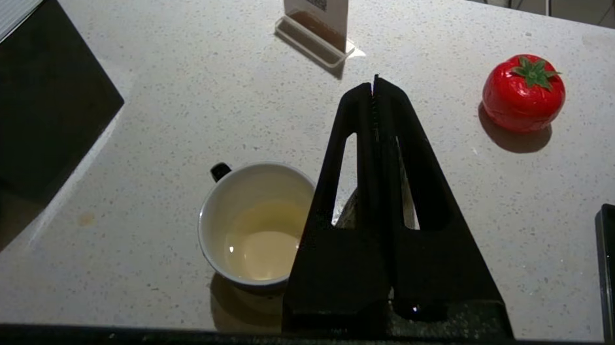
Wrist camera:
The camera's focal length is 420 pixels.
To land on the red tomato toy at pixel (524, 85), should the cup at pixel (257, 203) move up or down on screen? Up.
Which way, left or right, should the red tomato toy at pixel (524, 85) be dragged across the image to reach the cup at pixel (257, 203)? Left.
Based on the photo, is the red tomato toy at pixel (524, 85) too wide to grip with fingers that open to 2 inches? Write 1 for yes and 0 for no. 1
